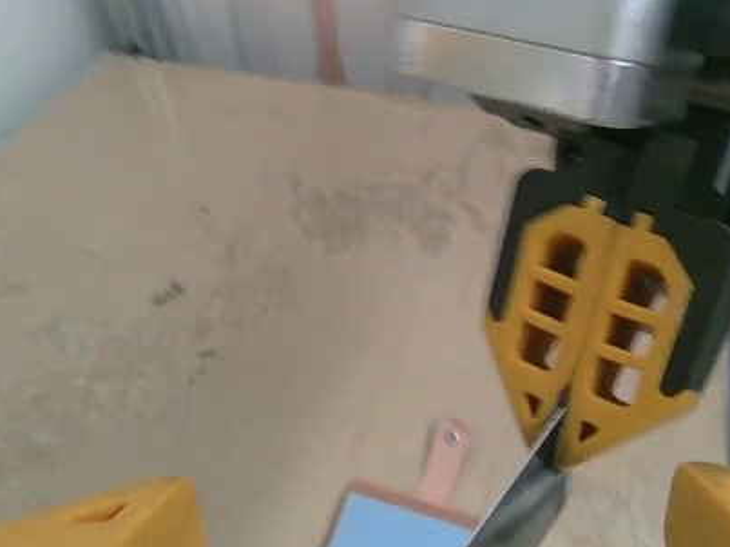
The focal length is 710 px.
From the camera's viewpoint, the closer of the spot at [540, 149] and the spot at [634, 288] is the spot at [634, 288].
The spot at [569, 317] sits 16 cm from the camera.
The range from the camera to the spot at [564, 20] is 10 cm.
